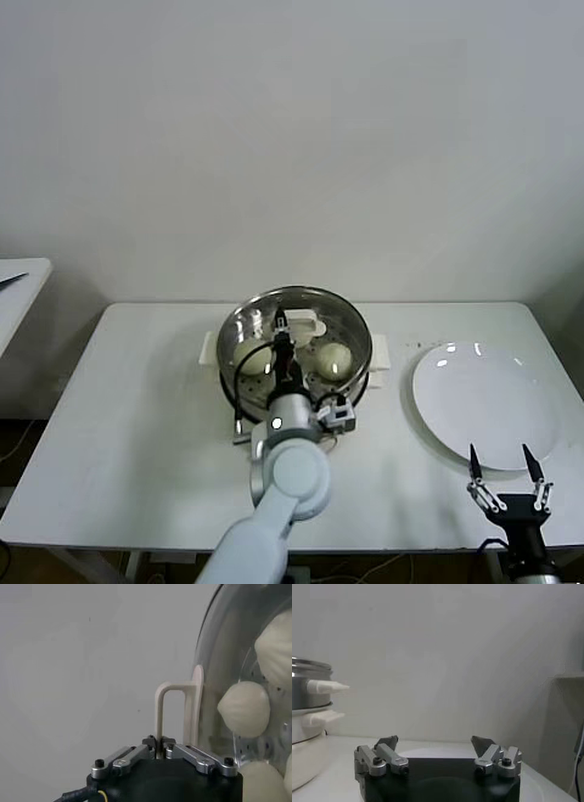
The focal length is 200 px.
Operator: What distance is the surface at (x=517, y=616) from the camera at?
A: 106.9 in
B: 45.2 in
C: 69.5 in
D: 29.4 in
Robot: D: 29.4 in
Operator: how far the surface at (x=312, y=729) from the surface at (x=512, y=597)
A: 69.7 in
B: 30.4 in
C: 46.0 in
D: 105.4 in
Robot: B: 30.4 in
Operator: At what distance from the camera does the surface at (x=441, y=616) appear?
A: 8.7 in
B: 27.9 in
C: 15.6 in
Robot: B: 27.9 in
Operator: How far from the surface at (x=521, y=644) is the surface at (x=414, y=735)?
A: 9.8 in
B: 2.2 in
C: 20.8 in
D: 4.6 in
Robot: C: 20.8 in
Operator: What's the z-distance of the surface at (x=553, y=684) from the camera?
A: 45.6 in
B: 20.8 in
C: 30.8 in
D: 67.6 in
Robot: C: 30.8 in
Operator: Answer this for the image: the surface at (x=312, y=729) closer to the camera than the surface at (x=512, y=597)?
A: Yes
B: No
Robot: A: Yes
Operator: What's the camera depth reading for the surface at (x=414, y=735)?
A: 56.7 in
B: 28.4 in
Robot: B: 28.4 in
Operator: From this vantage point, how far off is the surface at (x=521, y=644)?
A: 45.5 in
B: 29.7 in
Robot: B: 29.7 in
